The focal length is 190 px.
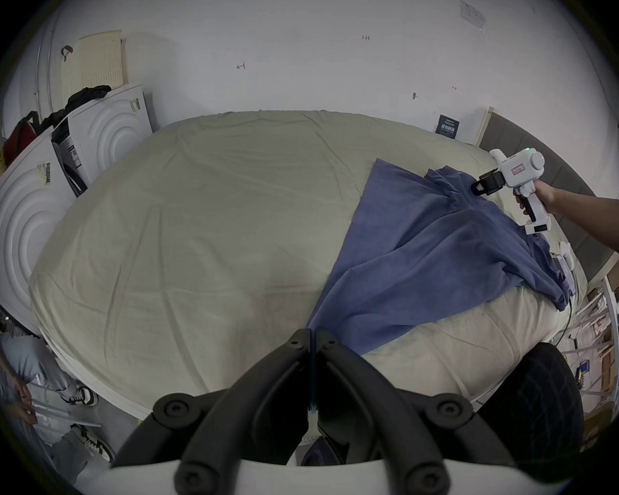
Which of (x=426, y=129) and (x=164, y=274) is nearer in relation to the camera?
(x=164, y=274)

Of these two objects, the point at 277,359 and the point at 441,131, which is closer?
the point at 277,359

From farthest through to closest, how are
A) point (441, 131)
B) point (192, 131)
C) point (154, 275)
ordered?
point (441, 131) → point (192, 131) → point (154, 275)

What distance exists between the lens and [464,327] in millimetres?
182

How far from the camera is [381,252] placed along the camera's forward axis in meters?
0.243

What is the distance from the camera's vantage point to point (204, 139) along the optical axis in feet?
1.697

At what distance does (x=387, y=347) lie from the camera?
0.175 metres

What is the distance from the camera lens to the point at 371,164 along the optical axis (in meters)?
0.413

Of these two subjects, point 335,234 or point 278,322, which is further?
point 335,234

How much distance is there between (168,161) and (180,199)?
0.244 m

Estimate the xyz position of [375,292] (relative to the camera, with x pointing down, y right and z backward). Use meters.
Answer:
(0.052, 0.075, -0.207)

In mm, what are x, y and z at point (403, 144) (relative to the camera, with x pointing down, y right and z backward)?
(-357, 325, -556)

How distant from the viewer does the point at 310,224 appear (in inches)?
10.80

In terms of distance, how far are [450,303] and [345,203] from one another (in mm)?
222

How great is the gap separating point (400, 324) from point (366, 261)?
8.5 cm

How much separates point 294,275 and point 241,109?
1.134m

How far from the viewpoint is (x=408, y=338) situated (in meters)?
0.180

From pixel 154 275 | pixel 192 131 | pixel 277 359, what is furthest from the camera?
pixel 192 131

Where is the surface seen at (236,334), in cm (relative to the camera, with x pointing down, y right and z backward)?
(8.8, -7.4, -17.5)

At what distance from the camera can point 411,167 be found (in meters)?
0.430

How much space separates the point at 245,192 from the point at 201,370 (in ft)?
0.904

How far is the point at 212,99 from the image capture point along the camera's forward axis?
2.694ft

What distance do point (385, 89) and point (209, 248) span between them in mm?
1204
